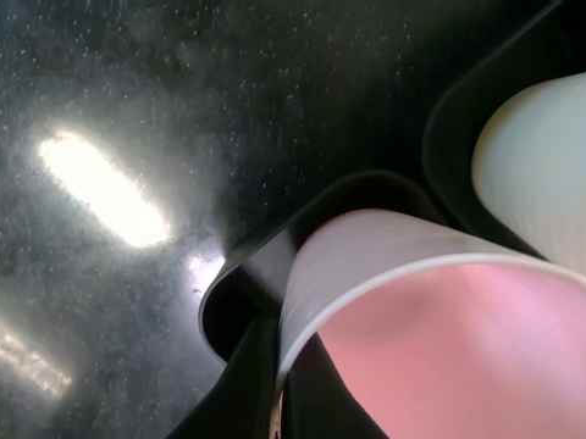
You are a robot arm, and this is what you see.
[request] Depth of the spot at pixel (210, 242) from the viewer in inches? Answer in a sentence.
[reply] That's 6.4 inches.
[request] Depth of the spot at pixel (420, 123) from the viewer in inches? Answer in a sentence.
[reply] That's 6.3 inches.
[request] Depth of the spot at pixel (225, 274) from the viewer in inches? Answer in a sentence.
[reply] That's 6.3 inches.
